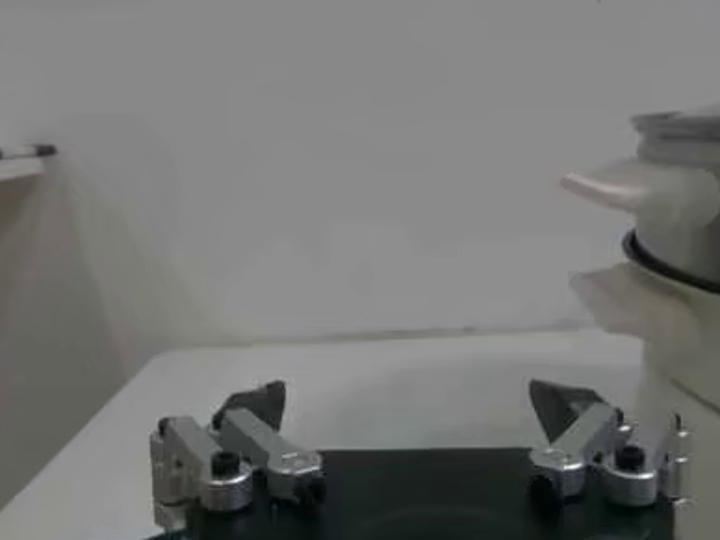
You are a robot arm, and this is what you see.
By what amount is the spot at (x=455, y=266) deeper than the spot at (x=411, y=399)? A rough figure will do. 13cm
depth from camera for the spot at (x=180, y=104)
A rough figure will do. 61cm
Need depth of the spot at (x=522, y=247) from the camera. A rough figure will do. 62cm
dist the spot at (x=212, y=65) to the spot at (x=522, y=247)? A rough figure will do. 36cm
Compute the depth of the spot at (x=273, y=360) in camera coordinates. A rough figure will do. 60cm
